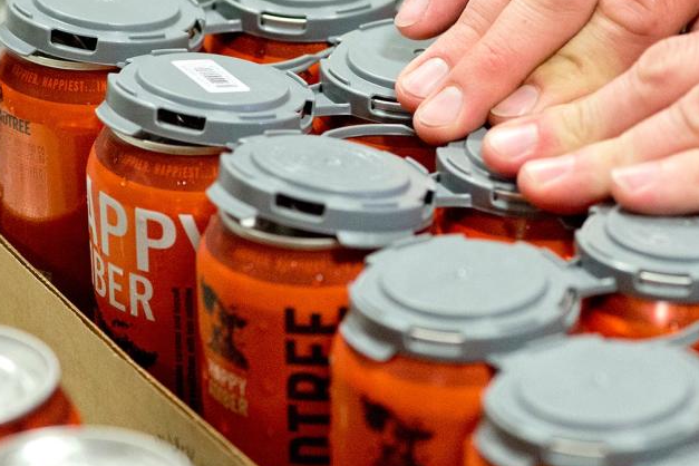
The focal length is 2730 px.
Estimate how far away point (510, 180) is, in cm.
83.5
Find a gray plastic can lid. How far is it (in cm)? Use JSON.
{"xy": [458, 300], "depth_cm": 74.8}
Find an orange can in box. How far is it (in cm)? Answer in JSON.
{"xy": [66, 102], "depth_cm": 88.9}
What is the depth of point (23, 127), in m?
0.896
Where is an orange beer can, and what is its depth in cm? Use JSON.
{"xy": [292, 289], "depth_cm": 78.5}
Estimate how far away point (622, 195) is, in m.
0.813
